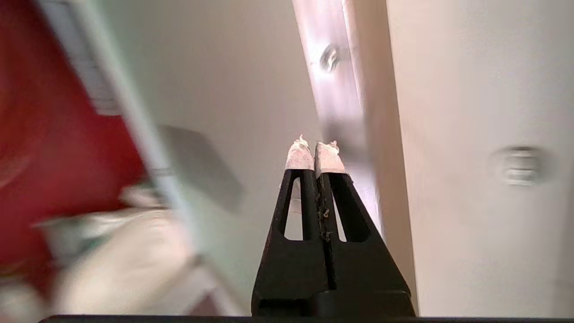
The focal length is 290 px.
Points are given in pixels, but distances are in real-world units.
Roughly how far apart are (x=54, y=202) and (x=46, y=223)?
4.7 centimetres

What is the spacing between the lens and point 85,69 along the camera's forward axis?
574mm

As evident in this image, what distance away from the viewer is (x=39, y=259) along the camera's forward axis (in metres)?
0.598

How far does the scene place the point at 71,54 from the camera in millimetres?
558

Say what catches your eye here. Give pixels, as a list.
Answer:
- open door (250,89)

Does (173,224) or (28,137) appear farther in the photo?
(173,224)

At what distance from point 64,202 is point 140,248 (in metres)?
0.188

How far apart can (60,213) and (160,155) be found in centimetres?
25.5

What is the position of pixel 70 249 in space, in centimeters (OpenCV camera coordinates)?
(-42.3, 16.5, 56.0)

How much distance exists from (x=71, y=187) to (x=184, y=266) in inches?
12.31

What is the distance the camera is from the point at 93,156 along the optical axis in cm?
66.3

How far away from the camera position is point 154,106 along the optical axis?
530 millimetres

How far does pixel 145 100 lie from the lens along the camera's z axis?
53.7 centimetres

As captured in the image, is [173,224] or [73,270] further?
[173,224]

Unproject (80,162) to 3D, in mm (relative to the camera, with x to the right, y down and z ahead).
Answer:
(-466, -2, 648)

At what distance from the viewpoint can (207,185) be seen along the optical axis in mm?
546

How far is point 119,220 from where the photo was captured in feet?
2.063
